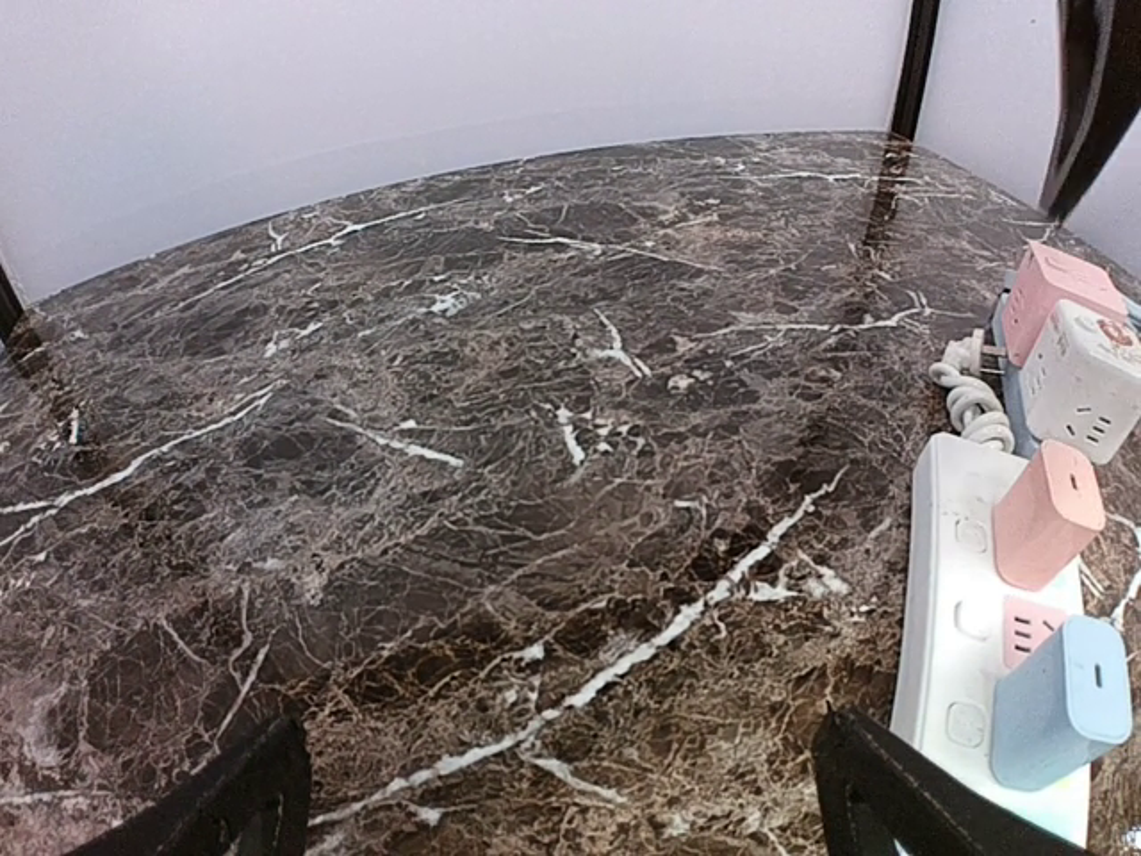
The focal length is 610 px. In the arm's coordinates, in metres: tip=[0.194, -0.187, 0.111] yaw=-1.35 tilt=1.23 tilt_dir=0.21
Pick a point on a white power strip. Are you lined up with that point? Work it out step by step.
White power strip: at (952, 664)
Where the gripper would land if it went straight down: (566, 841)
Error right in the image ≈ 0.133 m
Error up in the image ≈ 0.038 m
Image right, in the arm's axes = (cos(yaw), sin(yaw)) = (cos(-1.35), sin(-1.35)) = (0.219, -0.976)
Image up, in the arm's axes = (-sin(yaw), cos(yaw)) = (0.976, 0.219)
Move = error right * image right + error up * image up = 0.133 * (0.219, -0.976) + 0.038 * (0.976, 0.219) = (0.066, -0.121) m
Goal = tip + move = (0.194, -0.187) + (0.066, -0.121) = (0.260, -0.308) m
Length of the move = sqrt(0.066^2 + (-0.121)^2) = 0.138 m
Lined up (within 0.02 m)? 0.138 >= 0.02, so no
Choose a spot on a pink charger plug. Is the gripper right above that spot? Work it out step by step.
Pink charger plug: at (1047, 516)
Where the gripper would land if it went straight down: (566, 841)
Error right in the image ≈ 0.171 m
Error up in the image ≈ 0.069 m
Image right, in the arm's axes = (cos(yaw), sin(yaw)) = (cos(-1.35), sin(-1.35)) = (0.219, -0.976)
Image up, in the arm's axes = (-sin(yaw), cos(yaw)) = (0.976, 0.219)
Move = error right * image right + error up * image up = 0.171 * (0.219, -0.976) + 0.069 * (0.976, 0.219) = (0.105, -0.152) m
Goal = tip + move = (0.194, -0.187) + (0.105, -0.152) = (0.299, -0.339) m
Length of the move = sqrt(0.105^2 + (-0.152)^2) = 0.185 m
Lined up (within 0.02 m)? 0.185 >= 0.02, so no
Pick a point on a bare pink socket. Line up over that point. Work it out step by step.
Bare pink socket: at (1052, 275)
Where the gripper would land if it went straight down: (566, 841)
Error right in the image ≈ 0.273 m
Error up in the image ≈ 0.211 m
Image right, in the arm's axes = (cos(yaw), sin(yaw)) = (cos(-1.35), sin(-1.35)) = (0.219, -0.976)
Image up, in the arm's axes = (-sin(yaw), cos(yaw)) = (0.976, 0.219)
Move = error right * image right + error up * image up = 0.273 * (0.219, -0.976) + 0.211 * (0.976, 0.219) = (0.266, -0.220) m
Goal = tip + move = (0.194, -0.187) + (0.266, -0.220) = (0.460, -0.407) m
Length of the move = sqrt(0.266^2 + (-0.220)^2) = 0.345 m
Lined up already (within 0.02 m)? 0.345 >= 0.02, so no
